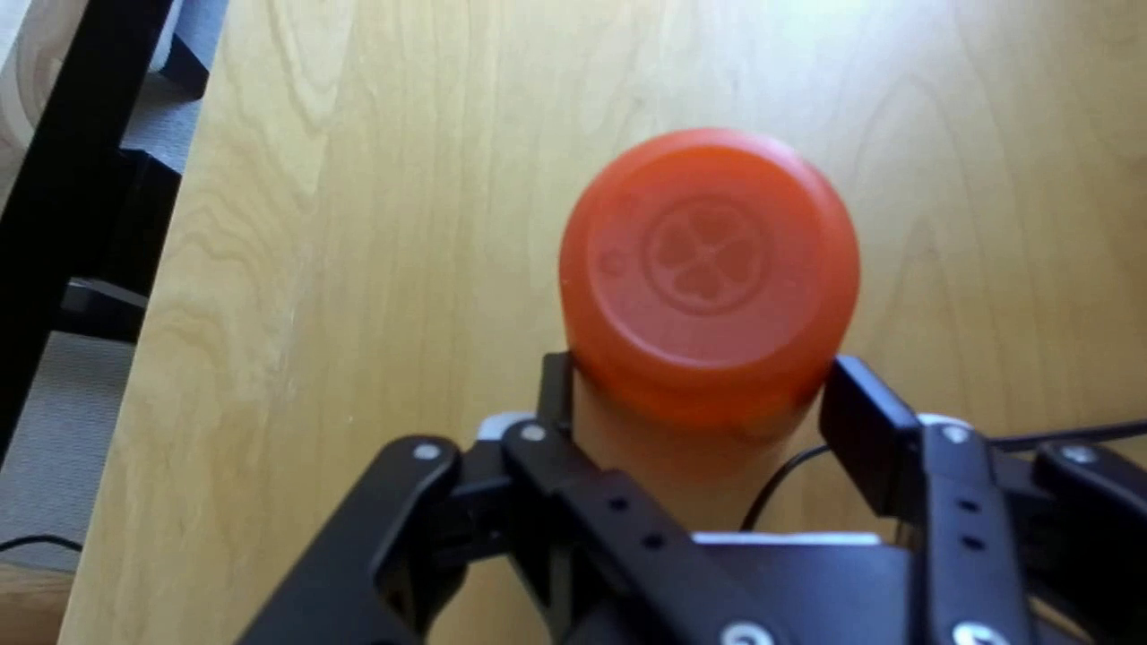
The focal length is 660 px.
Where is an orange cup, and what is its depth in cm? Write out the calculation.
Location: (707, 256)
Edge pixels: (701, 432), (716, 130)
Apparent size = √((716 - 701)² + (432 - 130)²) = 302 px
Actual size ≈ 6.8 cm
Distance from the camera = focal length × actual size / apparent size = 660 × 6.8 / 302 = 14.9 cm
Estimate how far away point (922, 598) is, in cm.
7.7
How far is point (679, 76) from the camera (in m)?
0.260
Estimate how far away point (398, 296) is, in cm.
25.6
